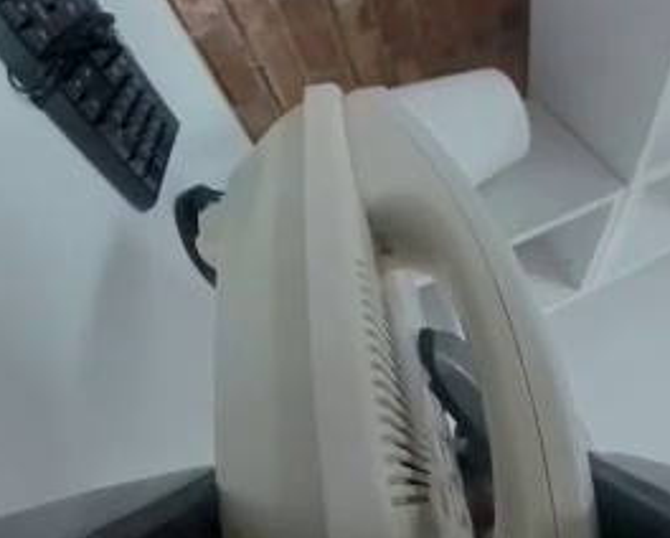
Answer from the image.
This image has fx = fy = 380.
- farther object (the spot at <135, 371> | the spot at <617, 440>): spot at <617, 440>
- the spot at <67, 359> depth value (mm): 199
- more remote of the spot at <49, 376> and the spot at <178, 354>: spot at <178, 354>
- lens-to-spot at <222, 511> distance (mm): 95
- distance the spot at <359, 366> to the spot at <617, 440> (mm): 978
